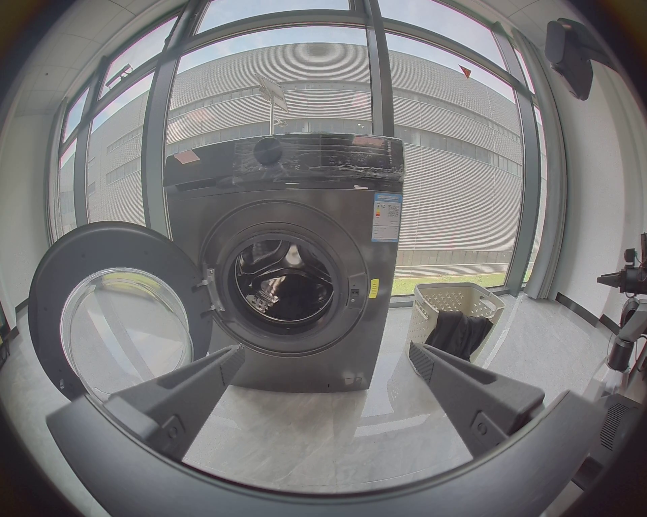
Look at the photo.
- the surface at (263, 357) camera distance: 51 cm
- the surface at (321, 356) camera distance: 50 cm
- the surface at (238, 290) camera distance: 52 cm
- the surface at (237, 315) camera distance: 46 cm
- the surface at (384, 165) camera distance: 34 cm
